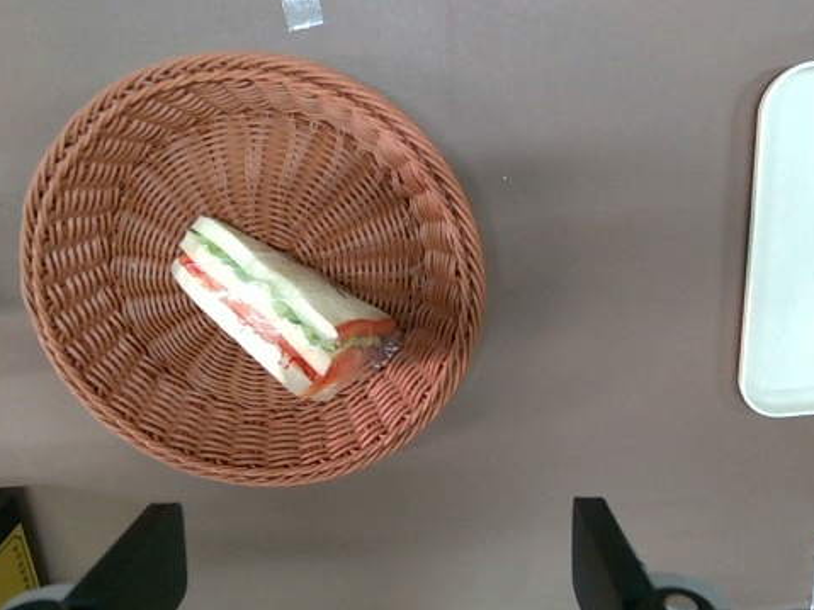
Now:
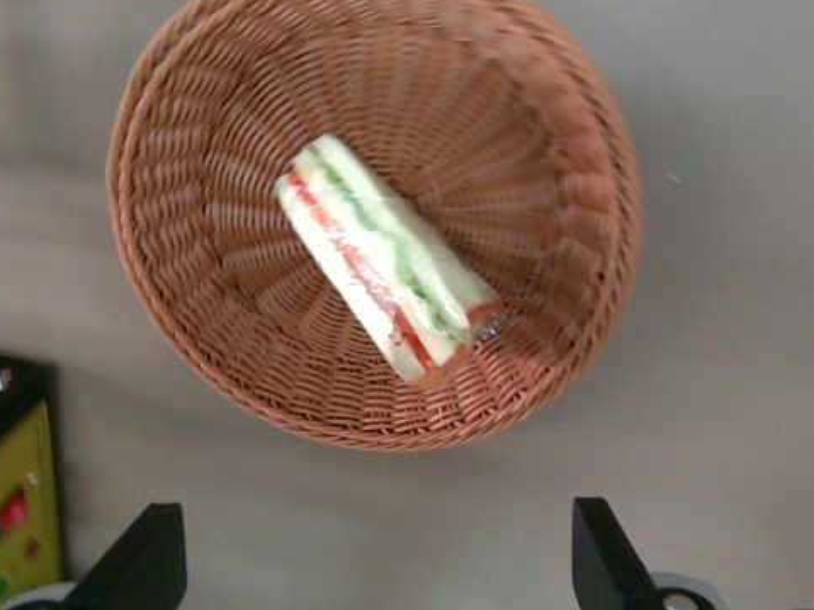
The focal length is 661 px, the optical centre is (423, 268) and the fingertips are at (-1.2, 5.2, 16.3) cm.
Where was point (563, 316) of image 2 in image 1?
[443, 317]
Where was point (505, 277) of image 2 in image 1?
[390, 298]
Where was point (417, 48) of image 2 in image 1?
[260, 127]
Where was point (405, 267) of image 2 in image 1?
[280, 303]
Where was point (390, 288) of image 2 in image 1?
[271, 323]
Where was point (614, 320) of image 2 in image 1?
[480, 307]
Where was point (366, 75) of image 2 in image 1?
[224, 160]
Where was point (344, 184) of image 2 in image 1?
[223, 251]
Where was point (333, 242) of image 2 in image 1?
[222, 300]
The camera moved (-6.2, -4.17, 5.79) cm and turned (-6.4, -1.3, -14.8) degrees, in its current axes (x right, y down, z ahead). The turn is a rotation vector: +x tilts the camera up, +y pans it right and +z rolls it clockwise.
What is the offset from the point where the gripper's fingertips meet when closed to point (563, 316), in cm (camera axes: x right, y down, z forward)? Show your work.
Same point in image 1: (443, 317)
Lens distortion: small
Without the rotation = (443, 317) rotated by (6.4, 1.3, 14.8) degrees = (454, 249)
Disparity in x = 454 - 563 = -109 px
Pixels from centre = 454 - 423 = 31 px
Depth = (focal length * move right - pixels from centre * move ahead) / disparity = (661 * (-6.2) - 31 * 5.79) / (-109) = (-4098.2 - 179.49) / (-109) = -4277.69 / (-109) = 39.2 cm
Right of the camera = (x - centre x) * depth / focal length = (563 - 423) * 39.2 / 661 = 8.3 cm
Down from the camera = (y - centre y) * depth / focal length = (316 - 268) * 39.2 / 661 = 2.8 cm
From the fingertips = (right, down, depth) - fingertips = (8.3, 2.8, 39.2) - (-1.2, 5.2, 16.3) = (9.5, -2.4, 22.9) cm
Between the fingers? no
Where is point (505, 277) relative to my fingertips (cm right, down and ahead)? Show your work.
Same point in image 1: (390, 298)
Lens distortion: small
Without the rotation = (390, 298) rotated by (6.4, 1.3, 14.8) degrees = (408, 217)
Disparity in x = 408 - 505 = -97 px
Pixels from centre = 408 - 423 = -15 px
Depth = (focal length * move right - pixels from centre * move ahead) / disparity = (661 * (-6.2) - (-15) * 5.79) / (-97) = (-4098.2 - (-86.85)) / (-97) = -4011.35 / (-97) = 41.4 cm
Right of the camera = (x - centre x) * depth / focal length = (505 - 423) * 41.4 / 661 = 5.1 cm
Down from the camera = (y - centre y) * depth / focal length = (277 - 268) * 41.4 / 661 = 0.6 cm
From the fingertips = (right, down, depth) - fingertips = (5.1, 0.6, 41.4) - (-1.2, 5.2, 16.3) = (6.3, -4.6, 25.1) cm
Between the fingers? no
